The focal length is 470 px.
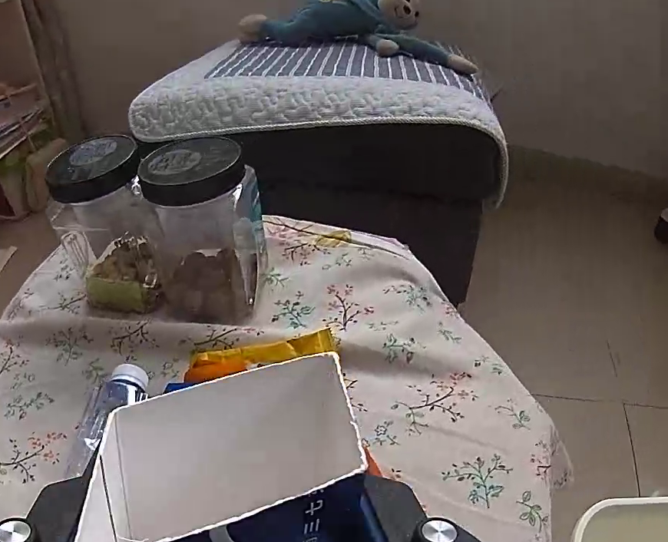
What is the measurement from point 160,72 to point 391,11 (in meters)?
0.720

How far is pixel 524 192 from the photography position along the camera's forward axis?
1203 millimetres

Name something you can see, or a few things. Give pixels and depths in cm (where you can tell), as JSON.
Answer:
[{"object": "orange wrapper", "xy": [268, 355]}, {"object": "table", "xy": [444, 408], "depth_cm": 37.5}, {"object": "clear plastic bottle", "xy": [107, 408]}]

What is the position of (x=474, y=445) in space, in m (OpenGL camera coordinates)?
(0.115, -0.132, -0.346)

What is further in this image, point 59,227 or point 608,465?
point 608,465

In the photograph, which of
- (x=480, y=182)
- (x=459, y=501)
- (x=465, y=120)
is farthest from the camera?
(x=480, y=182)

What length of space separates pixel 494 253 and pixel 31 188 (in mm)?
1196

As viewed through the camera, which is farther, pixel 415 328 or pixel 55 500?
pixel 415 328

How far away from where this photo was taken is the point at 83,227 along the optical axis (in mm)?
382

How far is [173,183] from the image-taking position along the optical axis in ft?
1.164

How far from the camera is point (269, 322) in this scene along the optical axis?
1.462 ft

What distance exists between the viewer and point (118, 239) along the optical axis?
40.0 centimetres

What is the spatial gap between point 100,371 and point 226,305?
0.445ft

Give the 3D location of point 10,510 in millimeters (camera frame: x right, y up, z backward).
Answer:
(-248, -188, -274)

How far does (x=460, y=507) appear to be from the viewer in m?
0.305

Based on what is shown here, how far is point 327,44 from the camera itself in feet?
2.755

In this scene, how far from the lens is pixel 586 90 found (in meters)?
1.085

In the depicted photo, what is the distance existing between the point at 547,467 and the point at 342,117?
475 mm
